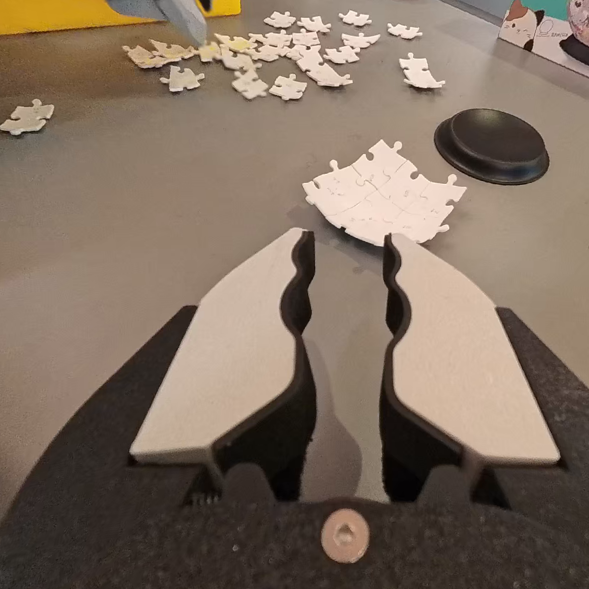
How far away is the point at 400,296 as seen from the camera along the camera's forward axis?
9.4 cm

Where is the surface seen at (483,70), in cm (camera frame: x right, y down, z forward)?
(19.4, -22.9, 35.2)

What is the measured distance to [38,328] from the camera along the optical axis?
8.12 inches

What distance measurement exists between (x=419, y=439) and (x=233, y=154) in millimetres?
254

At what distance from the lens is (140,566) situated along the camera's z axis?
0.052m

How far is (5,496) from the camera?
0.547 ft

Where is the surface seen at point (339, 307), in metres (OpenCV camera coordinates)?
(0.027, 0.006, 0.206)

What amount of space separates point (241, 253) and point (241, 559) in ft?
0.617

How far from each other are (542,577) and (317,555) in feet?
0.089

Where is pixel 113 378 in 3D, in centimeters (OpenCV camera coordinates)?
(-3.3, 1.5, 8.1)

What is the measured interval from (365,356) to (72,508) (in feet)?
0.473

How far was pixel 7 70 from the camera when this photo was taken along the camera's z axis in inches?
13.39

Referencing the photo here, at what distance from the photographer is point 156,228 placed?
24.1 centimetres

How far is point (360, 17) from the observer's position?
16.24 inches

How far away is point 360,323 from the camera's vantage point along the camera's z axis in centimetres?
20.0

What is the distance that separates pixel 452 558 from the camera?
4.7 cm
